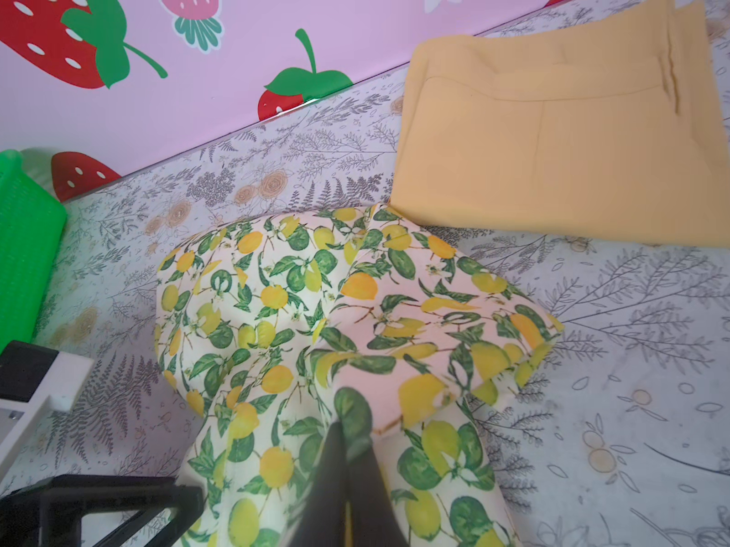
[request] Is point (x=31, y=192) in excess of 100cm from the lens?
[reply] No
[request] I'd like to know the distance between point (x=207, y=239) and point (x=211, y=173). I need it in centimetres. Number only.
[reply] 17.4
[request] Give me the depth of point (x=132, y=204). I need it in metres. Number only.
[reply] 0.449
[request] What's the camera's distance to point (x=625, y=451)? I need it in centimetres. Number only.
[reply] 18.7
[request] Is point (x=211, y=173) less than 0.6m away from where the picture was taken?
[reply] Yes
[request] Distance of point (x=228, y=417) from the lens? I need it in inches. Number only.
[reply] 7.7
